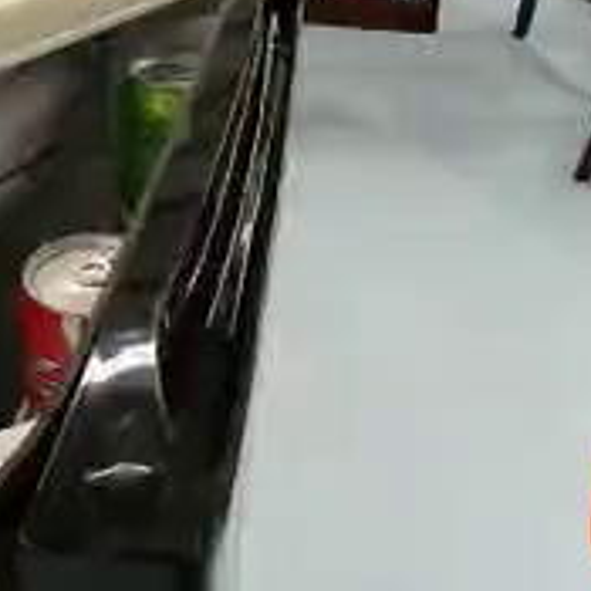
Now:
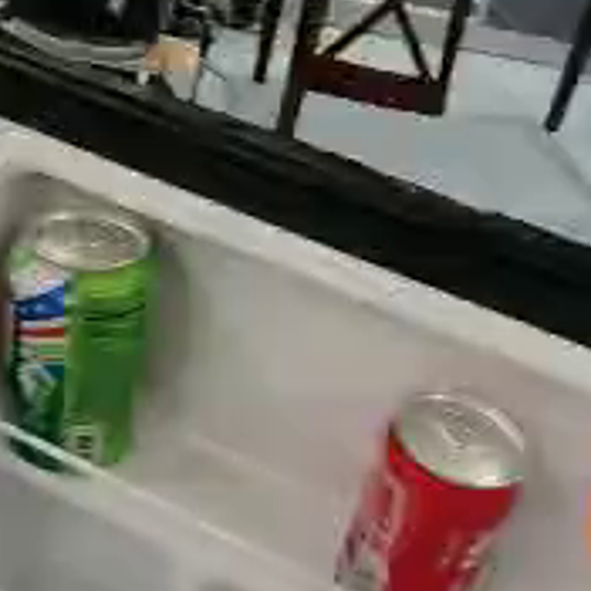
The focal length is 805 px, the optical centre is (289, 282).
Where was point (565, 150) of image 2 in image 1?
[537, 52]
